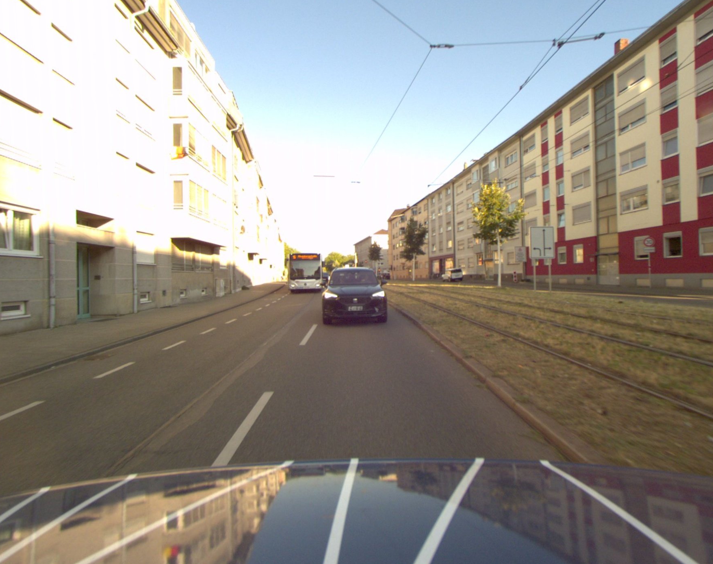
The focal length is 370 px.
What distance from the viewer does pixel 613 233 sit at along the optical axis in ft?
92.4

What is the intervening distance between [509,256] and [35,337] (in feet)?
136

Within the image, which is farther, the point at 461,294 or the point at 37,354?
the point at 461,294

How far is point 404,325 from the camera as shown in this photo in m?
10.3

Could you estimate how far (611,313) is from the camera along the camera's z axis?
34.3 feet

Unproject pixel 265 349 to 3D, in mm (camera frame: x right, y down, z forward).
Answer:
(-1975, 1448, 8023)

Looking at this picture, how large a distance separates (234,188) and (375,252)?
44.7m

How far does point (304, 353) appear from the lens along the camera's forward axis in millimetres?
7541

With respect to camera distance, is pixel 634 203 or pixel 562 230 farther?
pixel 562 230

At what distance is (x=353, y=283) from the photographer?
12005 millimetres

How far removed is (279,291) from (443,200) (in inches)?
1575

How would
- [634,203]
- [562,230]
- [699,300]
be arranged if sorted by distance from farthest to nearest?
[562,230] > [634,203] > [699,300]

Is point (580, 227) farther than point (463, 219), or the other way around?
point (463, 219)

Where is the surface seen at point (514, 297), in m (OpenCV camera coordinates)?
(6.73, 0.66, 15.75)

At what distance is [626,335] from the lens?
23.8 feet

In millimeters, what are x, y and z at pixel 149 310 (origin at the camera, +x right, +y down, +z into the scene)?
(-8672, 1192, 15471)

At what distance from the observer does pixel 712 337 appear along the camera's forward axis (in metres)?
6.99

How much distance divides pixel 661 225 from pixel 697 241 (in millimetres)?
2515

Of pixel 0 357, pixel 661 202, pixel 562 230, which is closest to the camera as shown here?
pixel 0 357

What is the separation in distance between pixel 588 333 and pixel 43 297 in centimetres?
1356

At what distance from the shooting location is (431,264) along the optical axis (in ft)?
225

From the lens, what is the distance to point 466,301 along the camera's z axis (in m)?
14.8

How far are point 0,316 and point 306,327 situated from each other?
7.54m
